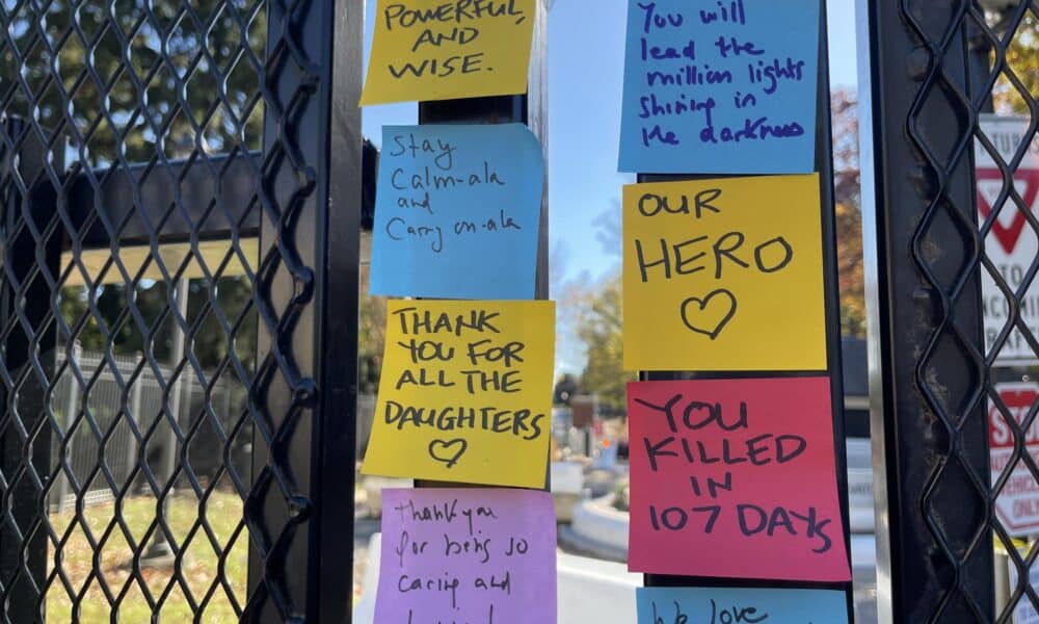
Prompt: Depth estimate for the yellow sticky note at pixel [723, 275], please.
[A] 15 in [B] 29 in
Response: A

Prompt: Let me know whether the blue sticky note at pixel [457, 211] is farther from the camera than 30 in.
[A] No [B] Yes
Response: A

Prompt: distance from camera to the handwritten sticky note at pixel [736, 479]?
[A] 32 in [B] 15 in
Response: B

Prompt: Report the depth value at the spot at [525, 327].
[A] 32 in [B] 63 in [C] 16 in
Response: C

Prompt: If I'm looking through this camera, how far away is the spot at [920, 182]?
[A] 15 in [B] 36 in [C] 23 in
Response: A

